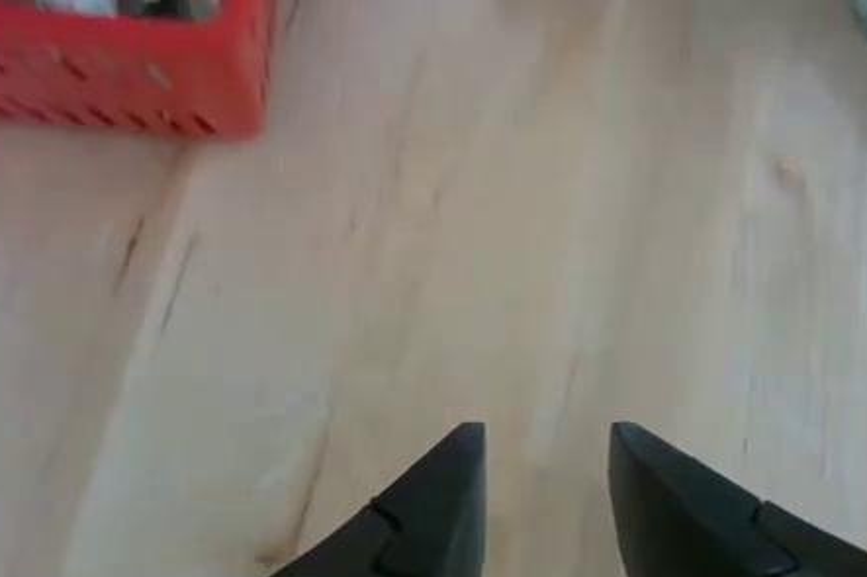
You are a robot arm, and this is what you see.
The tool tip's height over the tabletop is four centimetres.
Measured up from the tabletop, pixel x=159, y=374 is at zero centimetres.
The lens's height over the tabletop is fifteen centimetres.
